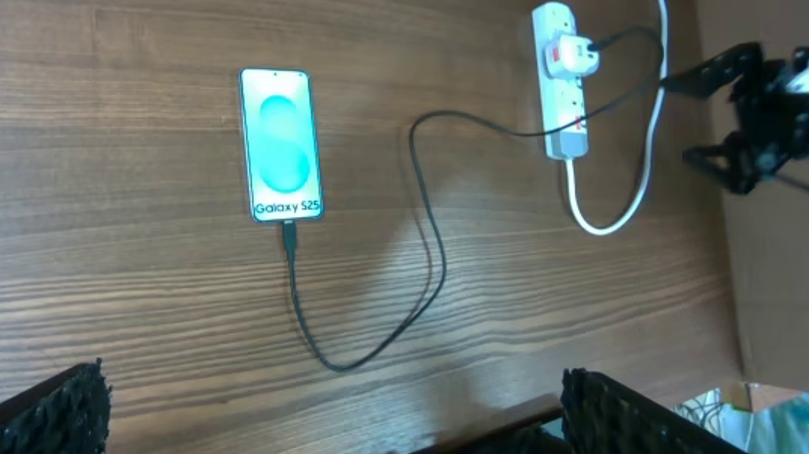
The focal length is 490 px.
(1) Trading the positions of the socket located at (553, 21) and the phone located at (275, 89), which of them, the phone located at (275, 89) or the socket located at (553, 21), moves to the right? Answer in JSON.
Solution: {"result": "the phone"}
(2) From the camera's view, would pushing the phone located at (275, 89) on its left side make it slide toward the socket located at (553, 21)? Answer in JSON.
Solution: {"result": "yes"}
